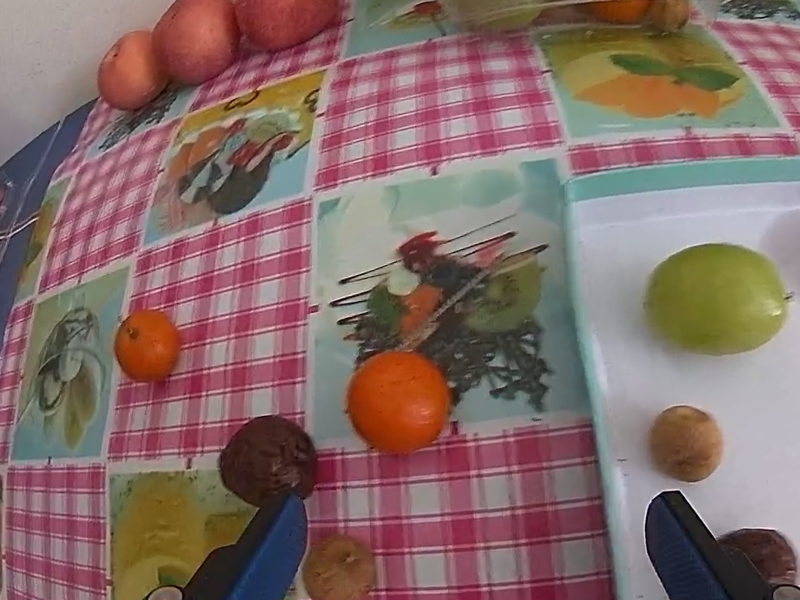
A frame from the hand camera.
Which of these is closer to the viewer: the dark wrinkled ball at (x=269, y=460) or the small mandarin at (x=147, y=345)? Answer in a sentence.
For the dark wrinkled ball at (x=269, y=460) versus the small mandarin at (x=147, y=345), closer to the camera is the dark wrinkled ball.
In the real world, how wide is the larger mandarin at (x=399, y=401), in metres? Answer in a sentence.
The width of the larger mandarin at (x=399, y=401) is 0.036 metres.
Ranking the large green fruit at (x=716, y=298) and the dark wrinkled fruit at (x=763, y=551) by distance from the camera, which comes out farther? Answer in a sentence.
Out of the large green fruit at (x=716, y=298) and the dark wrinkled fruit at (x=763, y=551), the one further from the camera is the large green fruit.
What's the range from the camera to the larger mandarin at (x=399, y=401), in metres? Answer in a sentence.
The larger mandarin at (x=399, y=401) sits 0.160 metres from the camera.
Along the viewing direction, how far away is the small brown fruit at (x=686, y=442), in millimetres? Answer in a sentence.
From the lens, the small brown fruit at (x=686, y=442) is about 146 millimetres away.
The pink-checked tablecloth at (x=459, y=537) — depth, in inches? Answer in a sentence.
The range from the camera to the pink-checked tablecloth at (x=459, y=537) is 6.6 inches.
